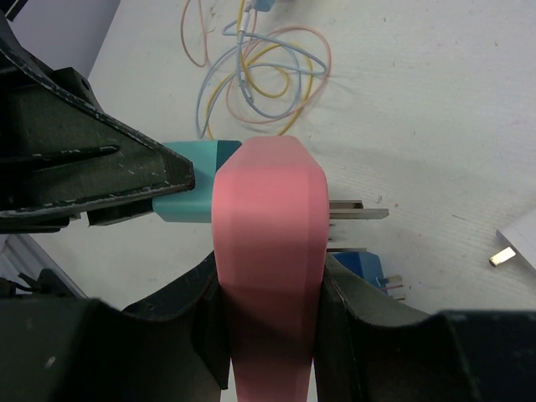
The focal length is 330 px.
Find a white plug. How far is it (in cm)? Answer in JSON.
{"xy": [520, 234], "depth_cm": 20.5}
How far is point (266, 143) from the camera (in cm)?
13.6
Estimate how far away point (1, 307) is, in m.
0.034
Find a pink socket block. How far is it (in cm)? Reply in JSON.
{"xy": [270, 203], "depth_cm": 8.3}
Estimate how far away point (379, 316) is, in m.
0.065
